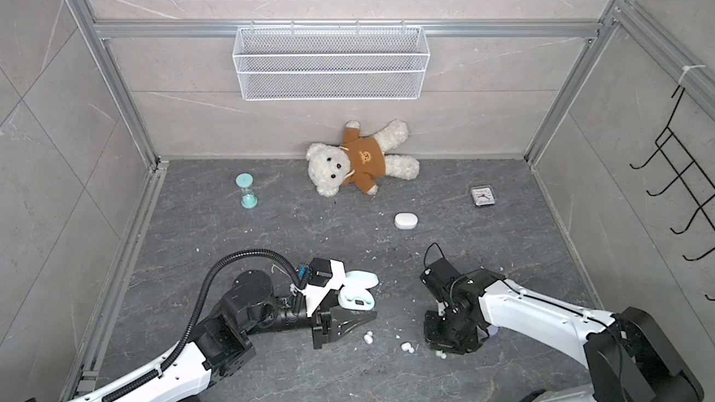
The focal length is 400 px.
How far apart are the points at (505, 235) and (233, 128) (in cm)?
81.9
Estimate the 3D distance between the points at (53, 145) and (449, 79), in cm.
94.3
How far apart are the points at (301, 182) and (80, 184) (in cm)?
55.6
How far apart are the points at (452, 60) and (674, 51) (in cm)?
43.2
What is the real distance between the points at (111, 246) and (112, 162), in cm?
22.5
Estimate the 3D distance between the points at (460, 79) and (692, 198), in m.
0.553
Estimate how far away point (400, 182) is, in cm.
116.9
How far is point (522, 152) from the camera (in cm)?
127.3
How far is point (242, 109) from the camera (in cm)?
114.3
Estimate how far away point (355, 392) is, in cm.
80.8
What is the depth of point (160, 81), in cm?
106.2
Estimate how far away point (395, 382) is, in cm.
82.7
